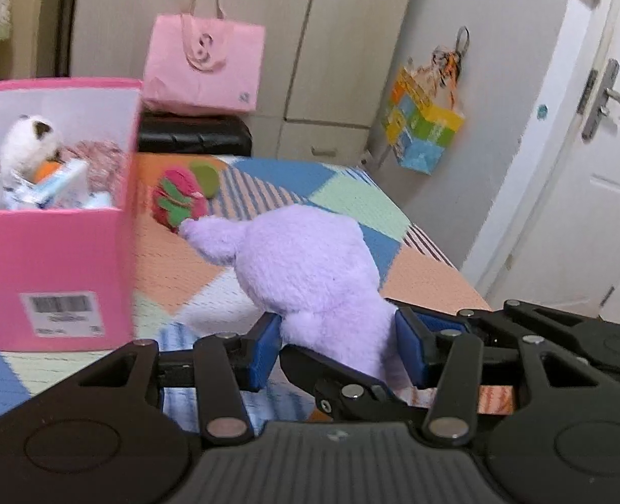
The quilt @ (411, 272) and the white plush @ (30, 140): distance?
16.9 in.
is the pink box @ (27, 267) behind the quilt @ (411, 272) depth-wise
Nope.
how far the pink box @ (27, 267) from the purple plush @ (303, 267)
6.0 in.
How far apart, point to point, are point (393, 42) and point (135, 219)?
45.9 in.
